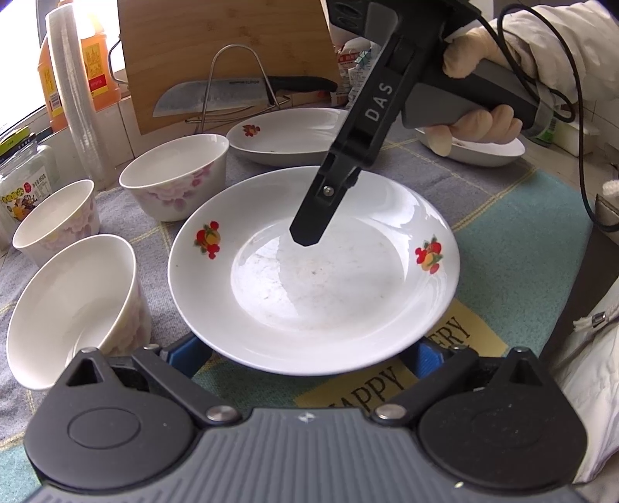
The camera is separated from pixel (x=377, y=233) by twenty centimetres.
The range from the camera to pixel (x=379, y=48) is forty-three centimetres.
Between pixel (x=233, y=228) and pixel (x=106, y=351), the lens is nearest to pixel (x=106, y=351).
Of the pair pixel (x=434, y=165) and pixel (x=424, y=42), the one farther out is pixel (x=434, y=165).
